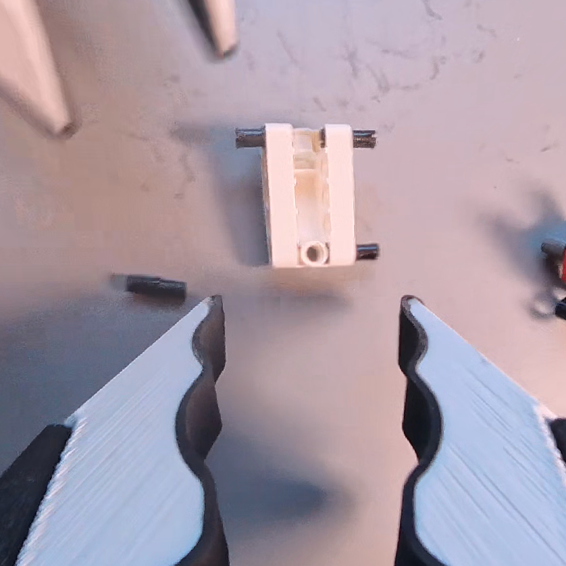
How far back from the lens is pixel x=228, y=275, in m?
0.163 m
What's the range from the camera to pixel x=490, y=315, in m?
0.171 m
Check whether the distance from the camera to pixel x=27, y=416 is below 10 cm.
No
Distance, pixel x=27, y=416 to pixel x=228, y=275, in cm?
6.7 cm
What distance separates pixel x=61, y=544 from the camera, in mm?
69 mm
